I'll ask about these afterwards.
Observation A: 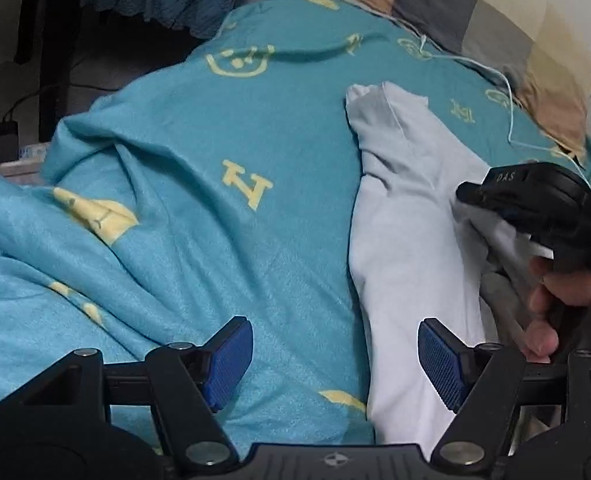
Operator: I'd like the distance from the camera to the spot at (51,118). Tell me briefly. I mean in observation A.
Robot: 71.2 centimetres, roughly.
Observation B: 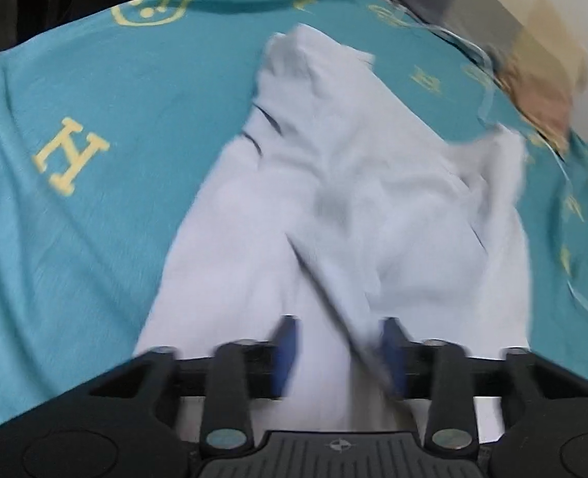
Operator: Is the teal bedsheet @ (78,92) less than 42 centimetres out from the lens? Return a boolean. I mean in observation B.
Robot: True
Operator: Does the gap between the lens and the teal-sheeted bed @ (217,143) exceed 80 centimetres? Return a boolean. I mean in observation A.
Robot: False
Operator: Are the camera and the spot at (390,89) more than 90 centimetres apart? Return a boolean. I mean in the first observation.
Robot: False
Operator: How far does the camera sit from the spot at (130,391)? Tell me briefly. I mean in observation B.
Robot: That's 8.5 centimetres.
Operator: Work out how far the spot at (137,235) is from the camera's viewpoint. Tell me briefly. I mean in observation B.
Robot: 18.3 centimetres or so.
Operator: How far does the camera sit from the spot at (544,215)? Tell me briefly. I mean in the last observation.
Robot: Somewhere near 41.2 centimetres.
